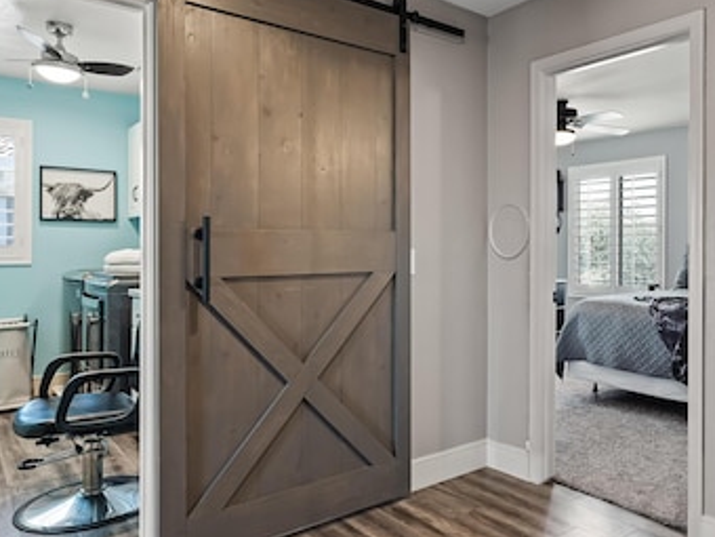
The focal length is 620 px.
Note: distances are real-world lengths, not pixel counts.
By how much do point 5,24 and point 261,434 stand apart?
3.11 meters

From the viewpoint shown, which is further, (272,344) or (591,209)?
(591,209)

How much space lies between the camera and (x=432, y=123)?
131 inches

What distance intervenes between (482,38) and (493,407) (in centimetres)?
213

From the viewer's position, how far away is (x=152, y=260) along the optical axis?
2.52m

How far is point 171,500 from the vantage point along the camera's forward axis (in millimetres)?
2546

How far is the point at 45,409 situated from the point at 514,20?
3.10 meters

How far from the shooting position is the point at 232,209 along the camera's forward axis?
8.71ft

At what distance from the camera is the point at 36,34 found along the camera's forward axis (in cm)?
426

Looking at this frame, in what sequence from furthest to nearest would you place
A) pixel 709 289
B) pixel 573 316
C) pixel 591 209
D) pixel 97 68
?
pixel 591 209 → pixel 573 316 → pixel 97 68 → pixel 709 289

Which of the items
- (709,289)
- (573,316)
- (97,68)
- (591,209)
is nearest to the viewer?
(709,289)

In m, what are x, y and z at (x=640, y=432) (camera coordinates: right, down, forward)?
(1.93, 1.12, 4.04)

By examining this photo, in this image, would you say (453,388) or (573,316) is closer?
(453,388)

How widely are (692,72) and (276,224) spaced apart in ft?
6.21

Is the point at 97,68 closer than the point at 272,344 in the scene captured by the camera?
No

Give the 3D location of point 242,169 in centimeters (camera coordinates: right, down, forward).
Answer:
(-45, -41, 268)

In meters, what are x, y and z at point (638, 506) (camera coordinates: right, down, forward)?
(1.37, 1.16, 2.90)

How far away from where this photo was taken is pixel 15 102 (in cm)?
553

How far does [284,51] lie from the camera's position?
2.77m

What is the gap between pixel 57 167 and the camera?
571 cm

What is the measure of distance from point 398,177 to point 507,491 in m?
1.71

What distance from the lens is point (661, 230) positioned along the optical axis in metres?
7.05

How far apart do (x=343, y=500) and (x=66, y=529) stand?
3.95ft
